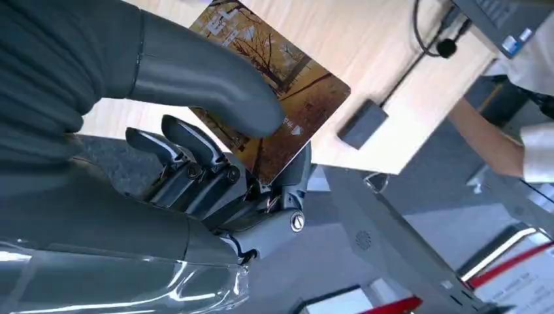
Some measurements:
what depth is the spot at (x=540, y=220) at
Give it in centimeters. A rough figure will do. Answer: About 261 centimeters from the camera.
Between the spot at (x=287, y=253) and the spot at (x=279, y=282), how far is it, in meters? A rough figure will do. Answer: About 0.44 meters, straight-line.
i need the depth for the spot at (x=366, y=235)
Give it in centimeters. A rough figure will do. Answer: Depth: 138 centimeters.
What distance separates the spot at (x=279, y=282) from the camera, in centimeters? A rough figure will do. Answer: I'd say 255 centimeters.
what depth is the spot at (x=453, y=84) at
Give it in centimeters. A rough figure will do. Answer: 47 centimeters or so.
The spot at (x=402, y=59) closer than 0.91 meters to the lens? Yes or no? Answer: yes
